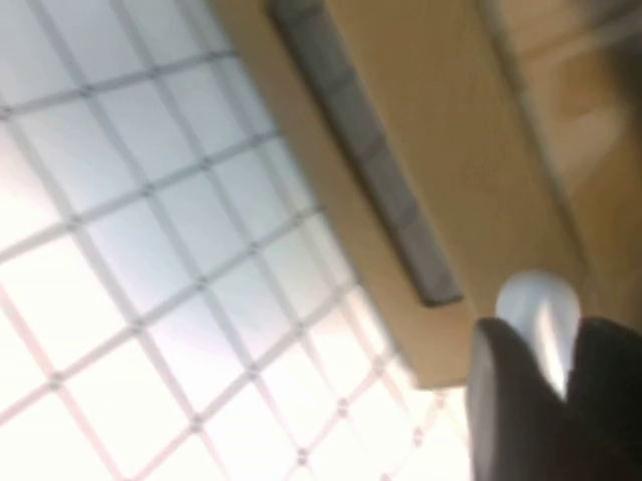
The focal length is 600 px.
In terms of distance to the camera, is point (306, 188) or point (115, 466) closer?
point (115, 466)

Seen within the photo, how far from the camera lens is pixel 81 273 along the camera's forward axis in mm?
250

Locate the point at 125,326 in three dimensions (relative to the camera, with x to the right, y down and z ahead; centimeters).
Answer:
(-7.9, 3.3, 25.6)

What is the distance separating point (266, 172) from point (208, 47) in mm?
77

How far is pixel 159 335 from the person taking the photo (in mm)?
265

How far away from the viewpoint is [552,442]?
7.2cm

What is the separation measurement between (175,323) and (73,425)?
0.061m

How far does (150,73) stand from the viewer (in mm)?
308

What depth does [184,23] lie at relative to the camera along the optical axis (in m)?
0.331

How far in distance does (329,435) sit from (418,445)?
74 mm

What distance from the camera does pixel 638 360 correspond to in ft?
0.311

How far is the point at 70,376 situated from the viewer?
23.4 centimetres

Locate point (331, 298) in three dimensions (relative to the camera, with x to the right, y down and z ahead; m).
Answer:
(0.011, 0.029, 0.348)

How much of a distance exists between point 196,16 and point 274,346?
0.615ft

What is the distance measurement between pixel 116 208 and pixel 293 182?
116 millimetres

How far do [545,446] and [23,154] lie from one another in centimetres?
23.6

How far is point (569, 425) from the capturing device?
76mm

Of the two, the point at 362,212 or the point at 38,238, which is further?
the point at 362,212

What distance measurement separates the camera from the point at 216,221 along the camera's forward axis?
1.006 feet

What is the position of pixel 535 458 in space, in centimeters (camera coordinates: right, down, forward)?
(2.5, 2.4, 6.9)
